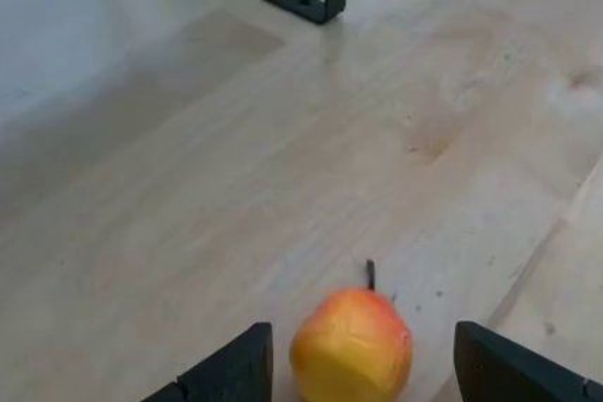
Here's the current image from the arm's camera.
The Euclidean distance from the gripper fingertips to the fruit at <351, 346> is 0.4 in.
